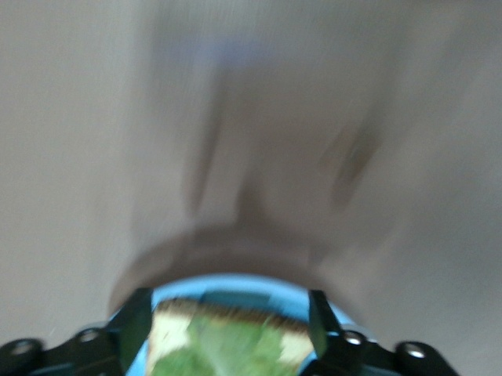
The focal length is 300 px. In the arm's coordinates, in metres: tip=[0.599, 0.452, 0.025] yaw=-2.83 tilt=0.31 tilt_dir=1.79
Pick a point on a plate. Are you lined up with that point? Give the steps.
Plate: pixel (235, 286)
Going straight down, the gripper lands at: (234, 281)
Error right in the picture ≈ 0.000 m
Error up in the picture ≈ -0.002 m
Picture right, in the arm's axes = (cos(yaw), sin(yaw)) = (cos(-2.83), sin(-2.83)) = (-0.952, -0.307)
Picture up, in the arm's axes = (-sin(yaw), cos(yaw)) = (0.307, -0.952)
Move = error right × picture right + error up × picture up = 0.000 × (-0.952, -0.307) + (-0.002) × (0.307, -0.952) = (-0.001, 0.002) m
New position = tip + move = (0.599, 0.452) + (-0.001, 0.002) = (0.598, 0.454) m
Length of the move = √((-0.001)² + 0.002²) = 0.002 m
Lined up (within 0.02 m)? 0.002 < 0.02, so yes
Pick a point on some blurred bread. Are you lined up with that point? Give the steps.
Blurred bread: pixel (169, 333)
Going straight down, the gripper lands at: (234, 281)
Error right in the picture ≈ -0.041 m
Error up in the picture ≈ -0.033 m
Picture right, in the arm's axes = (cos(yaw), sin(yaw)) = (cos(-2.83), sin(-2.83)) = (-0.952, -0.307)
Picture up, in the arm's axes = (-sin(yaw), cos(yaw)) = (0.307, -0.952)
Move = error right × picture right + error up × picture up = -0.041 × (-0.952, -0.307) + (-0.033) × (0.307, -0.952) = (0.029, 0.044) m
New position = tip + move = (0.599, 0.452) + (0.029, 0.044) = (0.628, 0.496) m
Length of the move = √(0.029² + 0.044²) = 0.053 m
Lined up (within 0.02 m)? 0.053 ≥ 0.02, so no
